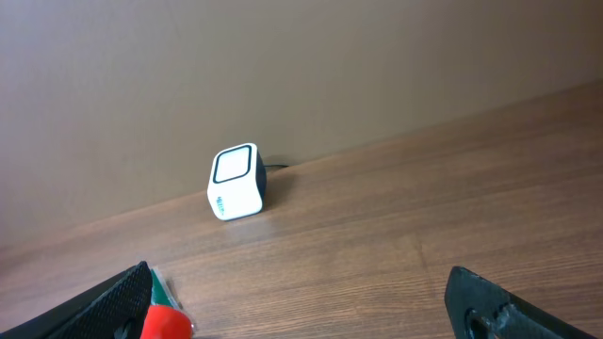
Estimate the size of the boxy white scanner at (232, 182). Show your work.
Real size ≈ 9.9 cm
Edges: (208, 189), (264, 175)
Size in pixels = √((264 - 208)² + (189 - 175)²) = 58 px
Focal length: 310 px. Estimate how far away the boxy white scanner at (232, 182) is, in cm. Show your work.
Distance = focal length · real size / size in pixels = 310 · 9.9 / 58 = 52.9 cm
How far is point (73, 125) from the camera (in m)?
0.630
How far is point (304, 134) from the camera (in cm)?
61.7
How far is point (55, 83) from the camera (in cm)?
59.1
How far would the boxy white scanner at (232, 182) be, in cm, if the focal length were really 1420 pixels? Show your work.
Distance = focal length · real size / size in pixels = 1420 · 9.9 / 58 = 242.4 cm
